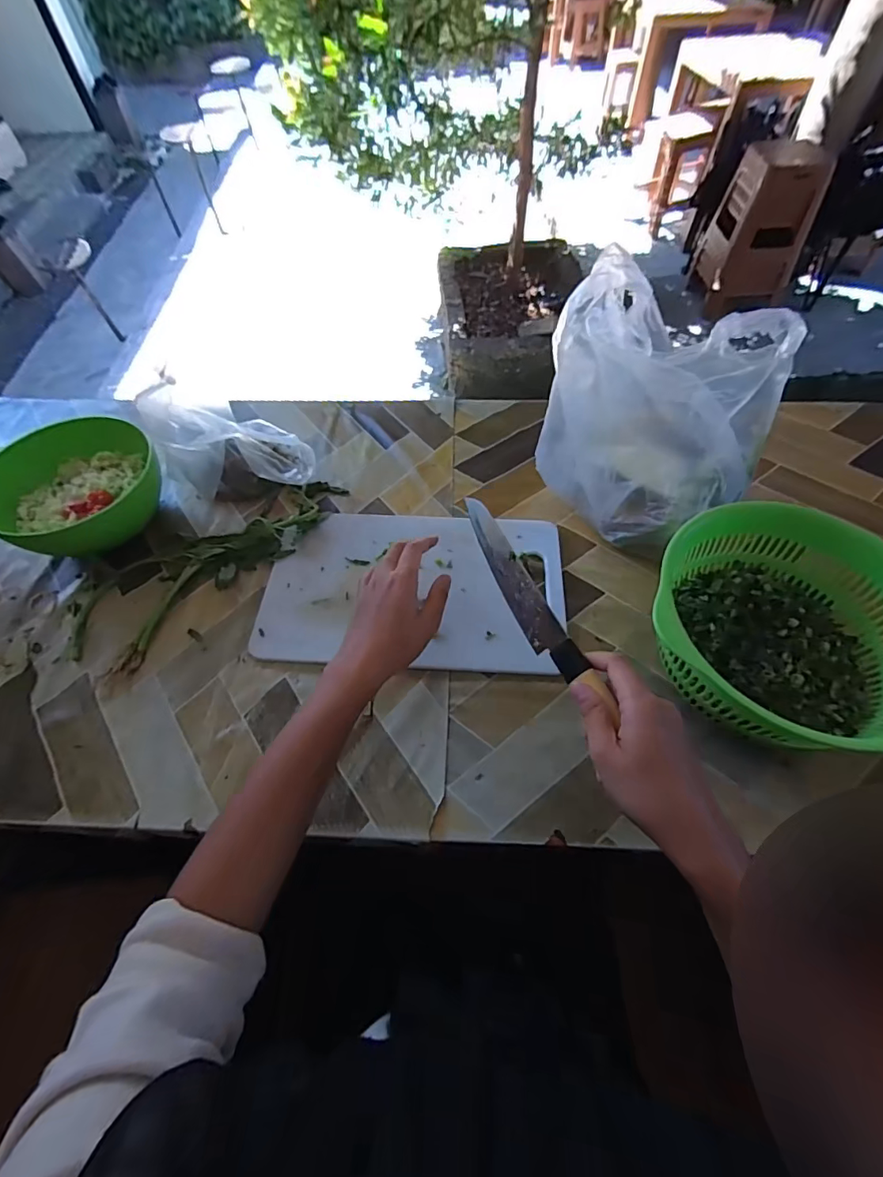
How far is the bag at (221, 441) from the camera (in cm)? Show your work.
Opposite edges: (150, 385), (236, 528)
Real span ~ 19.9 cm
Span in the image = sqrt((236 - 150)**2 + (528 - 385)**2) = 167 px
Focal length ~ 490 px
Distance = focal length * real span / span in the image = 490 * 19.9 / 167 = 58.4 cm
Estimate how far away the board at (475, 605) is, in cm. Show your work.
Opposite edges: (264, 587), (565, 601)
Real span ~ 33.7 cm
Span in the image = sqrt((565 - 264)**2 + (601 - 587)**2) = 301 px
Distance = focal length * real span / span in the image = 490 * 33.7 / 301 = 54.9 cm
